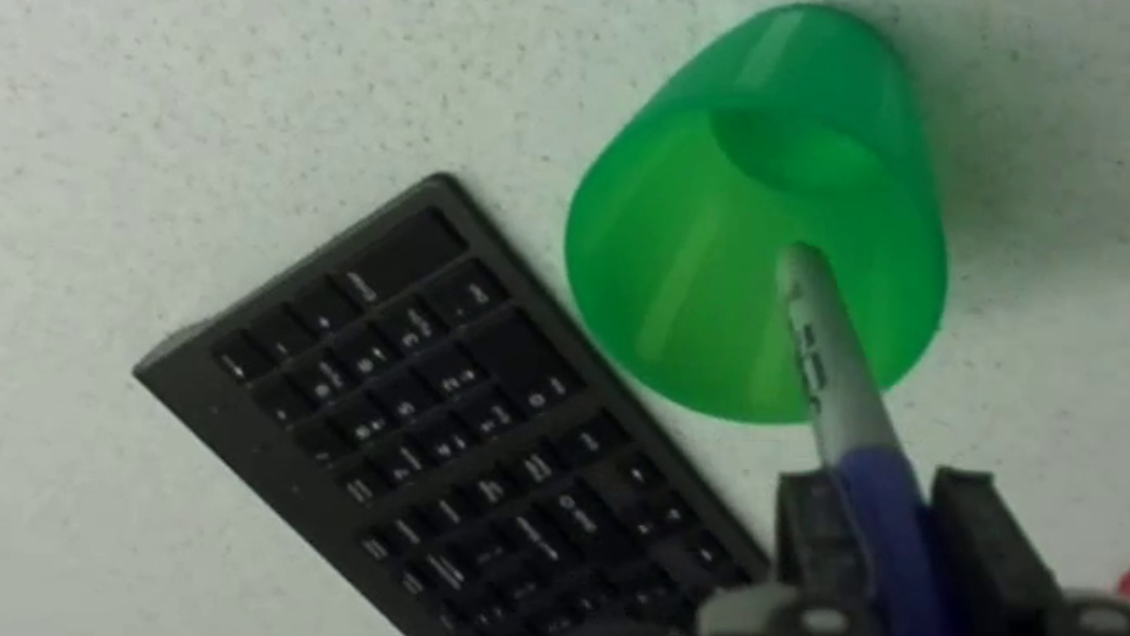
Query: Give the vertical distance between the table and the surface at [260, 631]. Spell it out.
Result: Zero centimetres
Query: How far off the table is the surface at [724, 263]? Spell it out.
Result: Five centimetres
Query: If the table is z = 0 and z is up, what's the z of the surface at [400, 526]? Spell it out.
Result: Two centimetres
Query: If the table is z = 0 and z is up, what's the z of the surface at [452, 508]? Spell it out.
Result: Two centimetres
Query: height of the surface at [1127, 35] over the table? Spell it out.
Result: Zero centimetres
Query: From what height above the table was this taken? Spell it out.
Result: Thirty centimetres
